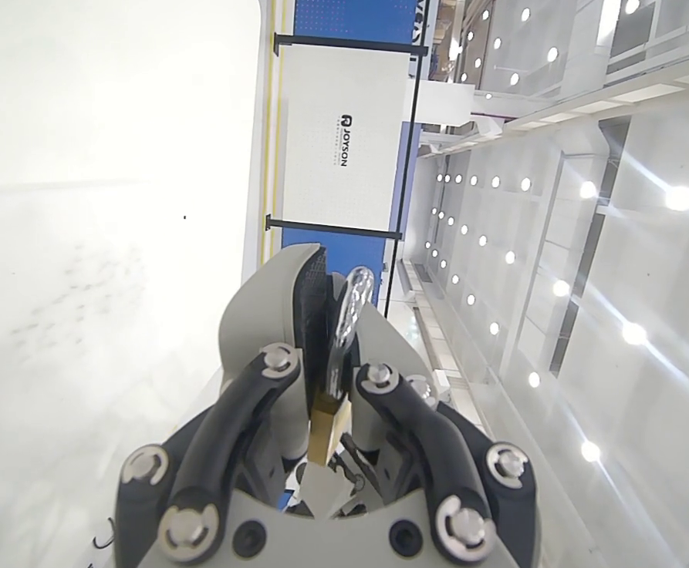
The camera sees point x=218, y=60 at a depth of 17.7 in.
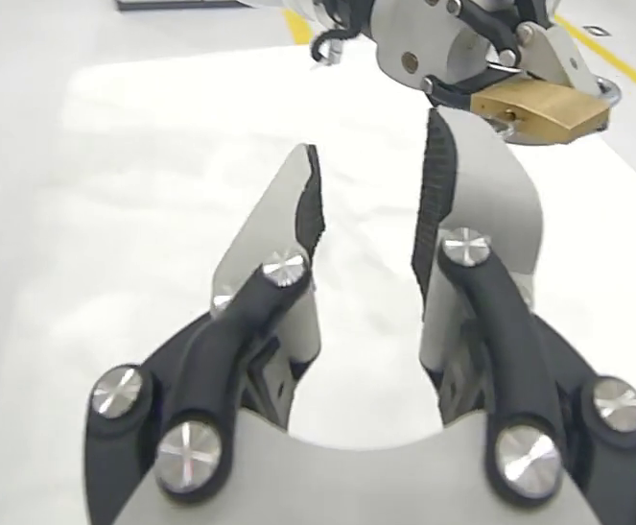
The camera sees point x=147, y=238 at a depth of 16.2 in.
